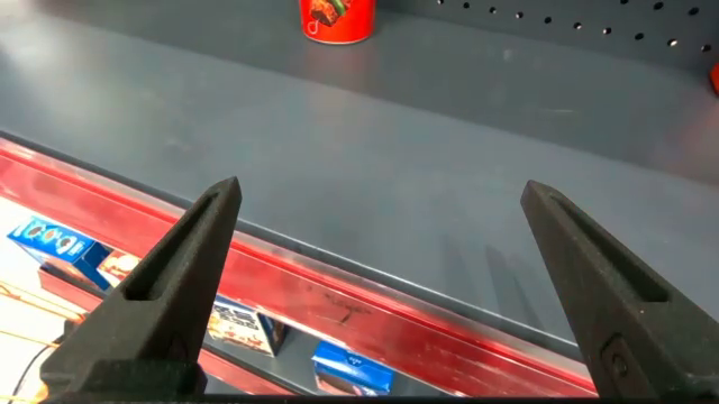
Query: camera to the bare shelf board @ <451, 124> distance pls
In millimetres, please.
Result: 243
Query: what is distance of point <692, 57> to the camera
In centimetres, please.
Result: 29.4
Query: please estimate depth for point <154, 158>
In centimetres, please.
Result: 21.9
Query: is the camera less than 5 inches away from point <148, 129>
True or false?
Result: false
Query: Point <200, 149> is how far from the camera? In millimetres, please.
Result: 224
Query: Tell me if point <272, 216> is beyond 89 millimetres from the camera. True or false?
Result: true
